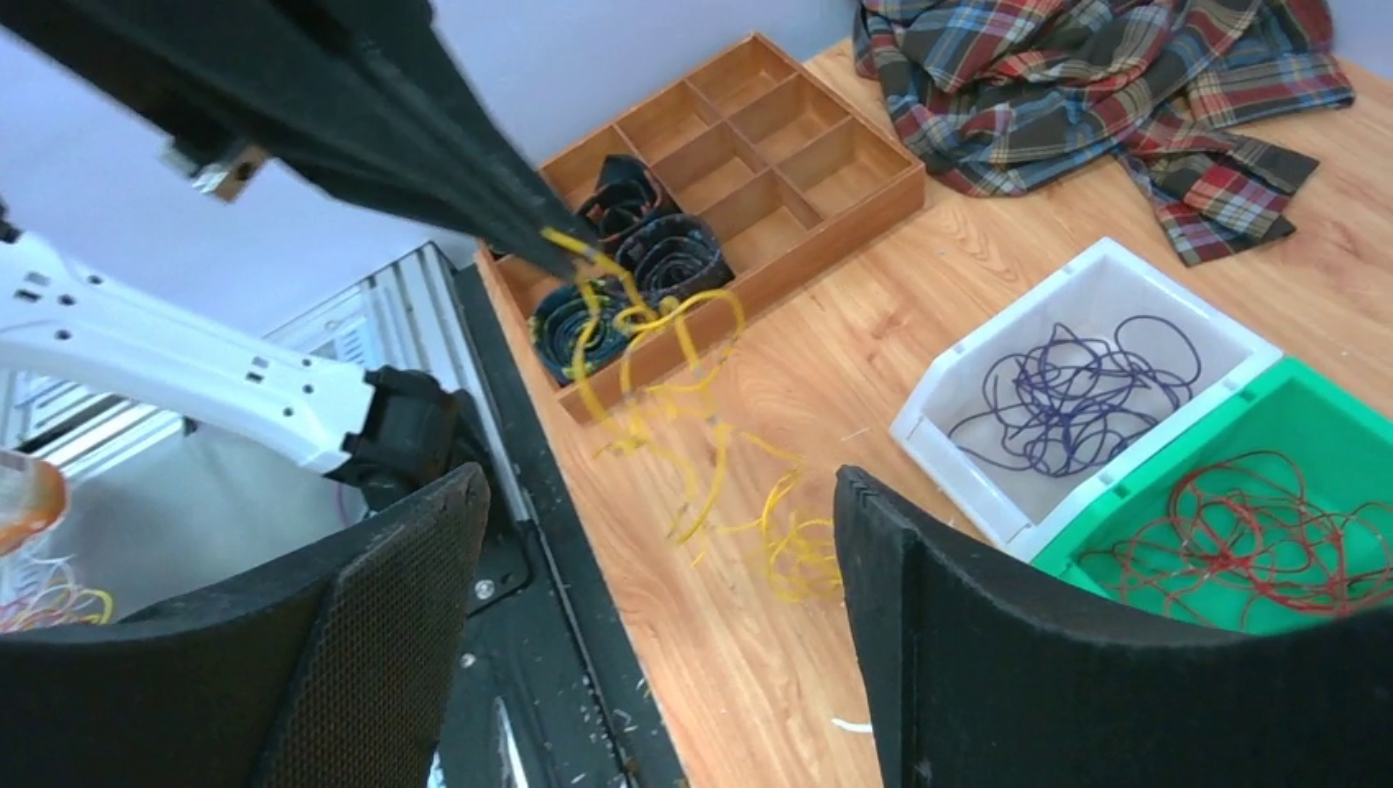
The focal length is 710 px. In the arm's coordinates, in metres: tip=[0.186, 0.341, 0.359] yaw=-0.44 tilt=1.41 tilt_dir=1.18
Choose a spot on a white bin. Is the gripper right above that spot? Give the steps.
White bin: at (1104, 288)
Going straight down, the gripper lands at: (824, 699)
Gap right in the picture ≈ 0.210 m
Gap up in the picture ≈ 0.233 m
Picture right, in the arm's axes = (cos(yaw), sin(yaw)) = (cos(-0.44), sin(-0.44)) = (0.905, -0.426)
Picture up, in the arm's axes = (-sin(yaw), cos(yaw)) = (0.426, 0.905)
Move = gap right × picture right + gap up × picture up = 0.210 × (0.905, -0.426) + 0.233 × (0.426, 0.905) = (0.289, 0.121) m
Target = tip + move = (0.186, 0.341) + (0.289, 0.121) = (0.475, 0.462) m
Length of the move = √(0.289² + 0.121²) = 0.313 m
Lined up (within 0.02 m)? 0.313 ≥ 0.02, so no
